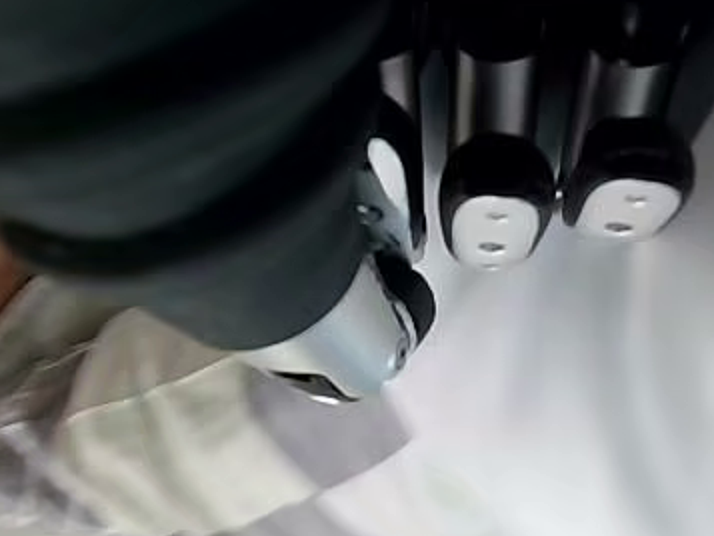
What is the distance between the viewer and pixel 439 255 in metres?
0.166

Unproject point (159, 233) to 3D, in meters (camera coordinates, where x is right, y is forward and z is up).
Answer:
(-0.020, 0.067, 0.003)

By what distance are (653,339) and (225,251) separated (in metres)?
0.115

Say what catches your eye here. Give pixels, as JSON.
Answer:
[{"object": "checked pillow", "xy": [163, 489]}]

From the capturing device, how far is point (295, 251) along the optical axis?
0.076 m

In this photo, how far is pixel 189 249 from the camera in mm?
68

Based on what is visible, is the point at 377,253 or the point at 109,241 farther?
the point at 377,253

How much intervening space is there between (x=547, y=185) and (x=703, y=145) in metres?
0.052

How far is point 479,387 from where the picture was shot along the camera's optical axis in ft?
0.586

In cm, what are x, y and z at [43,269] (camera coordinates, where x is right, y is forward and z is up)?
(-3.4, 7.1, 0.0)

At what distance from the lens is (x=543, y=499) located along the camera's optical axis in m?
0.183

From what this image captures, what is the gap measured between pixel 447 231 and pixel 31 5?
6.8 centimetres

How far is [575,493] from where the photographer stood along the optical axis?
17.3 cm

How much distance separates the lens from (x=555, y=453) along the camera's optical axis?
6.72 inches

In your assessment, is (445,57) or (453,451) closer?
(445,57)

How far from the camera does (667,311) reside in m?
0.136

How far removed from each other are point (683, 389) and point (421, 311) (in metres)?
0.074

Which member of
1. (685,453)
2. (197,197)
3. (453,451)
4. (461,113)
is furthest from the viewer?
(453,451)
